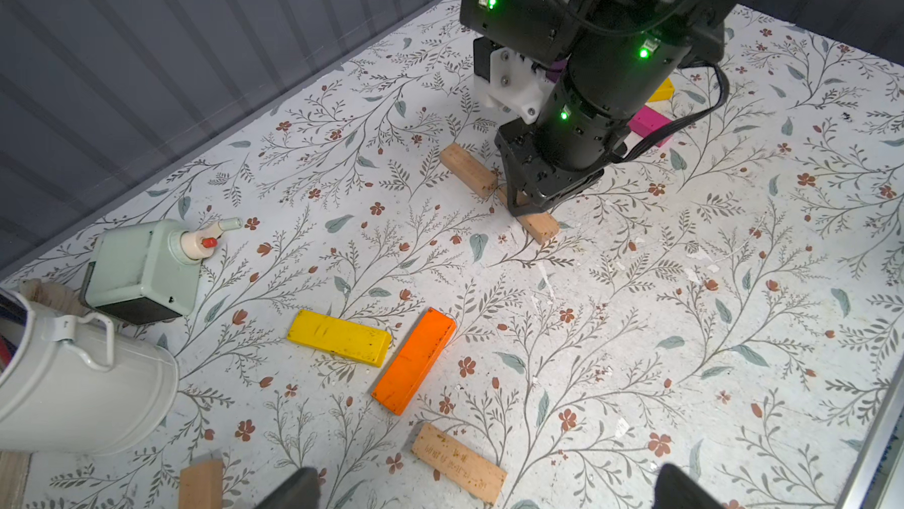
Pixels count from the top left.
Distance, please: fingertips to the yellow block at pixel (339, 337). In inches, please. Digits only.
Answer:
9.7
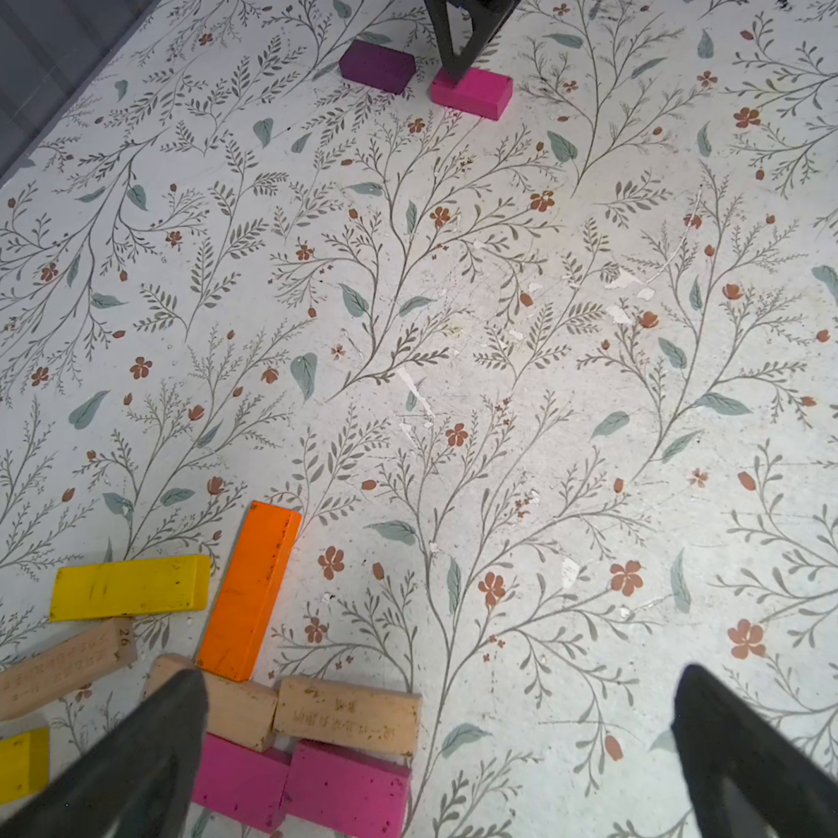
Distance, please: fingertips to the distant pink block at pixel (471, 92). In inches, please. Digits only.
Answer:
15.8
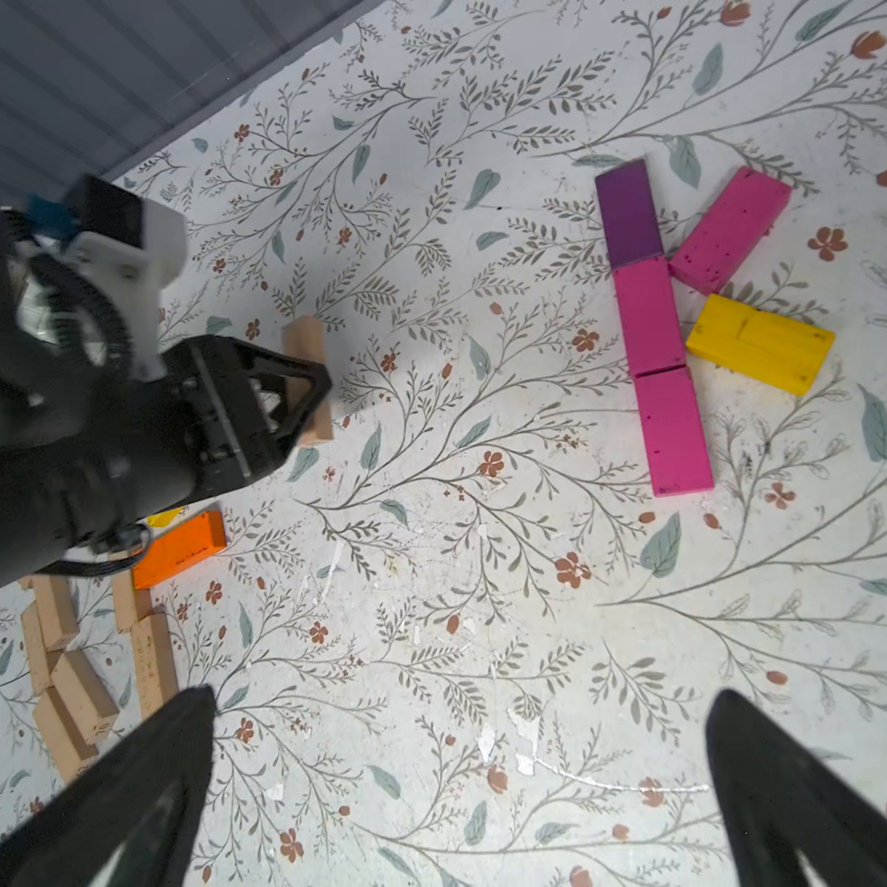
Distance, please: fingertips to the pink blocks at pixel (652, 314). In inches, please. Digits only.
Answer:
9.3
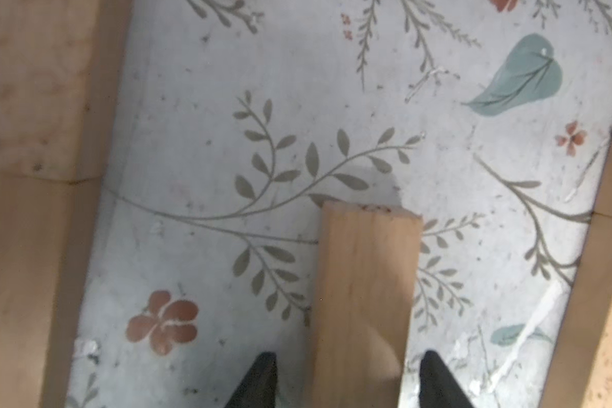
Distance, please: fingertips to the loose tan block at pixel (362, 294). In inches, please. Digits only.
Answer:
1.1
